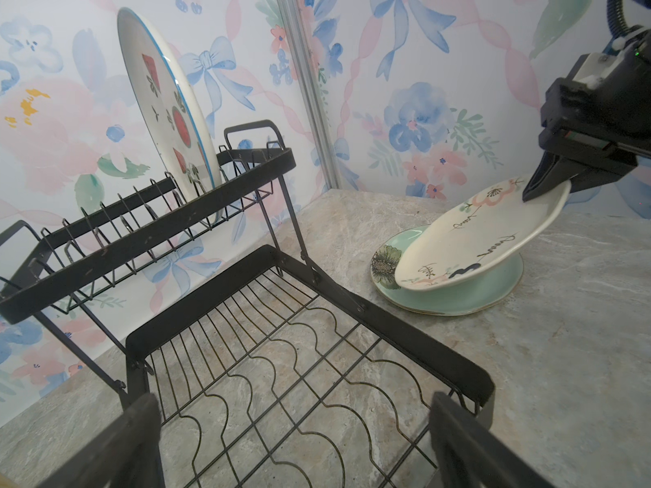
Say the depth of the spot at column 341, row 94. Give it in metres. Roughly is fine.
0.72 meters.
Does the spot at column 366, row 439 lie beyond 0.19 meters of the camera? Write 1 for yes and 0 for no.
1
I want to know how far the spot at column 231, row 121 is from the camera. Give it in metres. Roughly is fine.
0.64 meters.
Could you figure out which of the spot at column 256, row 396 and the spot at column 348, row 99 is farther away?
The spot at column 348, row 99.
Compute the norm of the vector from the spot at column 341, row 94 to the spot at column 366, row 439. Give it in metres. Roughly is fine.
0.70 meters.
I'm wondering how far the spot at column 231, row 121 is from the spot at column 199, row 38. Give it in metres. Roughly is fine.
0.16 meters.
